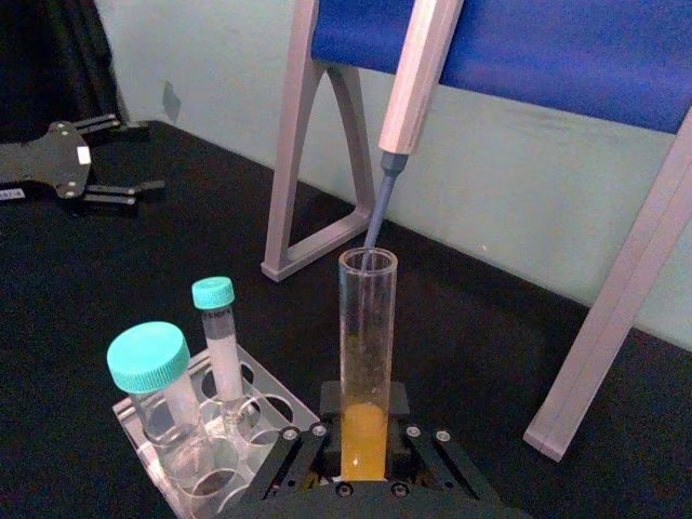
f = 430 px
[request] How far do you reckon pixel (595, 39) is from pixel (442, 452)? Report lengths in inches.
[reply] 8.6 inches
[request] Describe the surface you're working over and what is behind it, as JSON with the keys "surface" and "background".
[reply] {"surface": "flat black work surface", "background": "pale grey-green wall, with dark fabric at the upper left"}
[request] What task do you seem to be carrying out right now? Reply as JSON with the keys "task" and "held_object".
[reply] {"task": "holding a tube under a pipette-like tool, apparently to transfer liquid", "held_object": "clear open tube with orange liquid at the bottom"}
[request] Work out how far pixel (612, 100) is from the test tube seen at (368, 335). Report lengths in inches.
[reply] 7.6 inches
[request] Compare the test tube seen at (368, 335) with pixel (290, 109): which one is closer to the camera?
[reply] the test tube seen at (368, 335)
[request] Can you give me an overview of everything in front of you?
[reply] My gripper is holding a clear, open tube with some orange liquid in it, and the tip of a pipette-like tool reaches down to its mouth. To the left is a rack with two teal-capped tubes, one wide and one narrow. Behind them are a grey stand with a blue panel and, at the far left, another dark robotic gripper.
